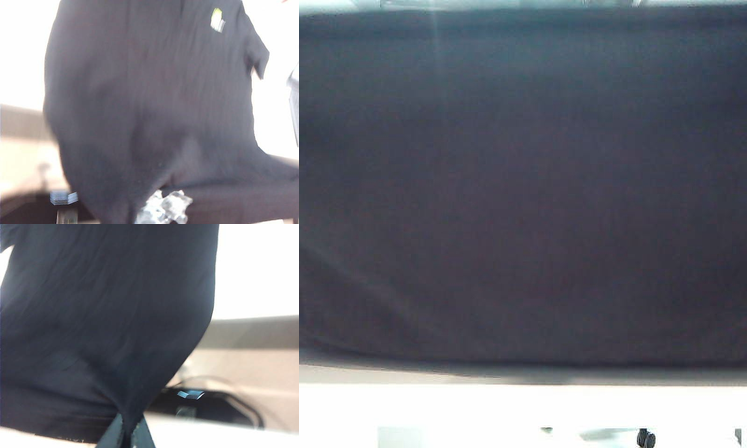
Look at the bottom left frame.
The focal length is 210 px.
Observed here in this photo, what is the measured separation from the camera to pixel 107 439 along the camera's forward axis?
0.077 m
